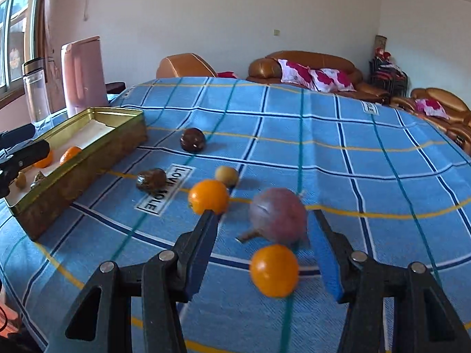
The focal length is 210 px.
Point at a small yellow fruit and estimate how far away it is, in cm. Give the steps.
Location: (226, 176)
Edge pixels: (217, 168), (237, 182)
Apparent size = sqrt((237 - 217)^2 + (182 - 168)^2) = 24 px
True size: about 2.8 cm
Distance from the camera = focal length * true size / apparent size = 210 * 2.8 / 24 = 24.5 cm
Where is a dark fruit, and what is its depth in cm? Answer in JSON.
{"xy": [192, 139], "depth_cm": 30.7}
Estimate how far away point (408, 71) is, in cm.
307.1
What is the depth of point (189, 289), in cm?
6.3
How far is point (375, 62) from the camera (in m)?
3.230
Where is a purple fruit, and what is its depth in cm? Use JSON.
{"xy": [278, 220], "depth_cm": 15.9}
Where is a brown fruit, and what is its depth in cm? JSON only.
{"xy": [151, 179], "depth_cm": 21.2}
